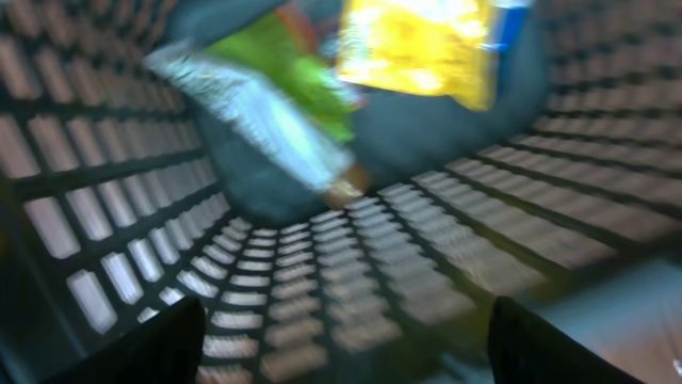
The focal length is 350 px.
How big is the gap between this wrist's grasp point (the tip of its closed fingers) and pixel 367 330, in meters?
0.079

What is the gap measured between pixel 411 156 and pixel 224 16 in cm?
22.2

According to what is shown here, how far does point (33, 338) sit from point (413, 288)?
6.45 inches

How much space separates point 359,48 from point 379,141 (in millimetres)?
93

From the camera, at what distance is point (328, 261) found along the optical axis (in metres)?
0.245

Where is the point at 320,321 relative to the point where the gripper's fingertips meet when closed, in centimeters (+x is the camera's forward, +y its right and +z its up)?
(8.8, -1.1, -3.4)

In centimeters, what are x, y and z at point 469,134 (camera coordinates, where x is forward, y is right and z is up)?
(36.1, 13.2, 6.1)

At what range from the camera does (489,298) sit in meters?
0.159

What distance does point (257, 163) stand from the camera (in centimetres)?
34.7

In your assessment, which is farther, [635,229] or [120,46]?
[120,46]

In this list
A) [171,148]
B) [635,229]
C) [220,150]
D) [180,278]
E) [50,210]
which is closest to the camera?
[50,210]

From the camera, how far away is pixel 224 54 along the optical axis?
0.991ft

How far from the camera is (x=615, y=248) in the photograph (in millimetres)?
162

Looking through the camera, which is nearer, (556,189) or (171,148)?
(556,189)

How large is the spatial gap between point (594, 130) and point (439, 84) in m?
0.136

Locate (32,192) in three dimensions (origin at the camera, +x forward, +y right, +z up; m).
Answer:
(0.141, -0.128, 0.000)

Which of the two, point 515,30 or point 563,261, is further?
point 515,30

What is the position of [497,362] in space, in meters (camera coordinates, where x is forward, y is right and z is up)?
(0.081, 0.037, -0.040)

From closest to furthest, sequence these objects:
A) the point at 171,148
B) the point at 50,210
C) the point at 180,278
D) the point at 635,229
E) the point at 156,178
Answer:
1. the point at 50,210
2. the point at 635,229
3. the point at 180,278
4. the point at 156,178
5. the point at 171,148

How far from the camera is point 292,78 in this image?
30.0cm

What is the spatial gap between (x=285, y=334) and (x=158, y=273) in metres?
0.082

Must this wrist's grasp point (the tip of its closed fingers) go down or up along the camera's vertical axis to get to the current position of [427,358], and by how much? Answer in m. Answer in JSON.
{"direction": "down", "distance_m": 0.034}

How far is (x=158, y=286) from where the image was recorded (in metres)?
0.193

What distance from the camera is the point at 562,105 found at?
34.5cm

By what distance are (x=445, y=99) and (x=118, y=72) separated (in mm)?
284

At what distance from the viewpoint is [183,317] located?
8.3 centimetres

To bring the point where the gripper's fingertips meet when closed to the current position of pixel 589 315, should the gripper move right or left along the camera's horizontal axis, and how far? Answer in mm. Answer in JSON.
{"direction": "right", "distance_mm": 98}
